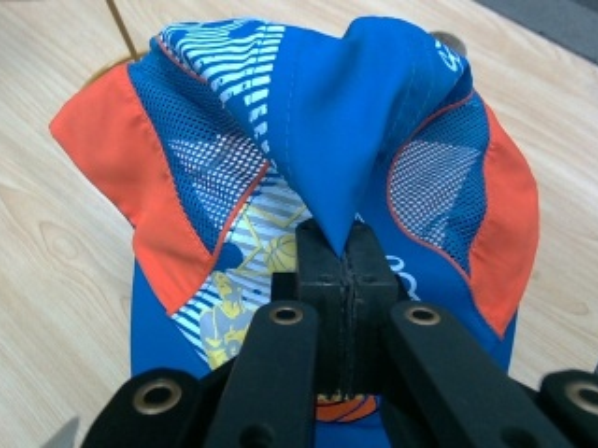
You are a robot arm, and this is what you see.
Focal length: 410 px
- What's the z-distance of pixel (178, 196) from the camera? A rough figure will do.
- 13cm.
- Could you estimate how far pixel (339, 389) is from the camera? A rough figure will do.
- 8cm.
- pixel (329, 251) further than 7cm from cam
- Yes.
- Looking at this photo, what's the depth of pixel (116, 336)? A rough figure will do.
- 29cm.
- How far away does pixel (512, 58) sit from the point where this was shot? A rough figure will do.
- 41cm.
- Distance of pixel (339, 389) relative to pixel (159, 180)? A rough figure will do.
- 9cm.
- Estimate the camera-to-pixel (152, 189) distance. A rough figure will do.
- 13cm.
